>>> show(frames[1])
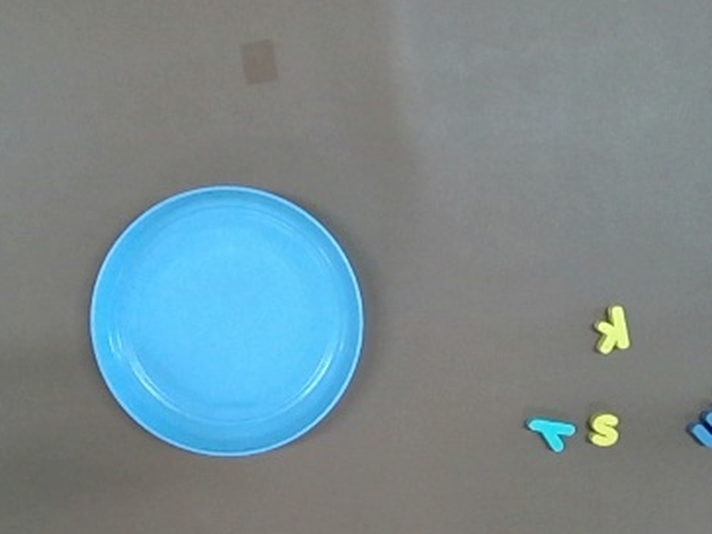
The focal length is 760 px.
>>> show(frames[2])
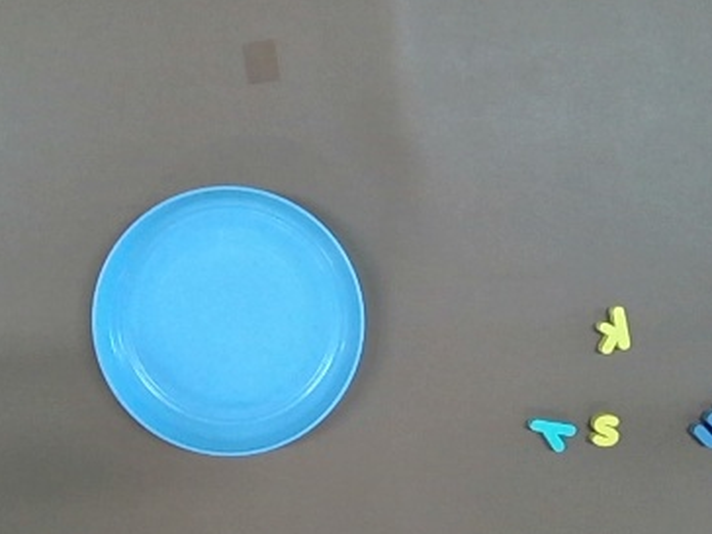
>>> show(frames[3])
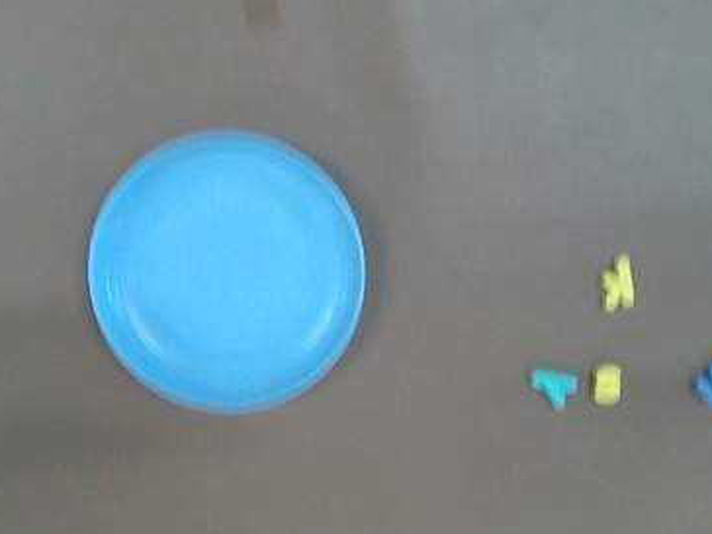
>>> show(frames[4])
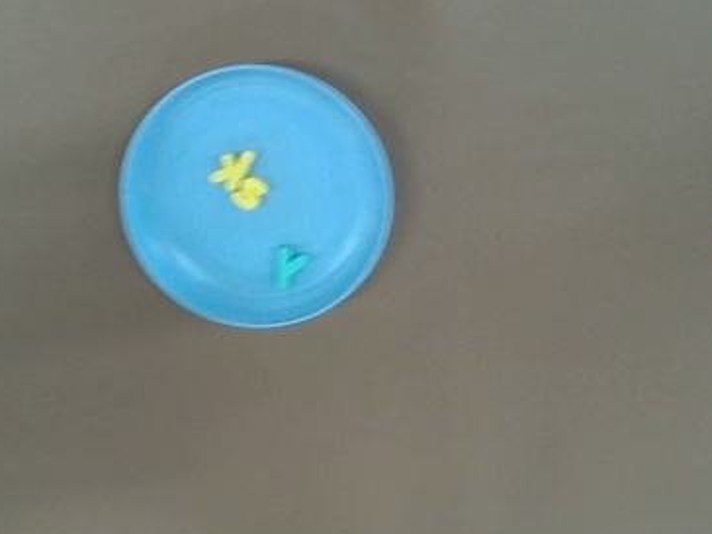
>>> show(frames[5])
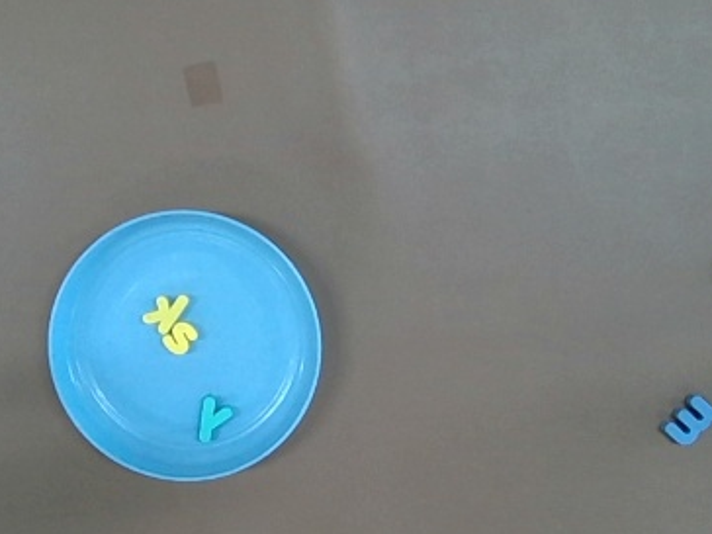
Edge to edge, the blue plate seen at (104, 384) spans 0.198 m.
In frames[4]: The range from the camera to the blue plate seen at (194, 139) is 0.557 m.
